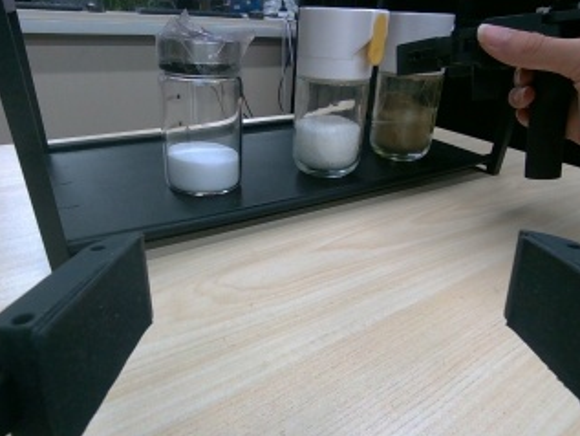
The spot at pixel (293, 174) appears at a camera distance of 13.6 inches.
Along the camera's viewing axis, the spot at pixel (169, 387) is 6.2 inches out.
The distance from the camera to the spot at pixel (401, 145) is 14.5 inches.
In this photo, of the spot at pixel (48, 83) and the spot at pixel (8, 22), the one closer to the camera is the spot at pixel (8, 22).
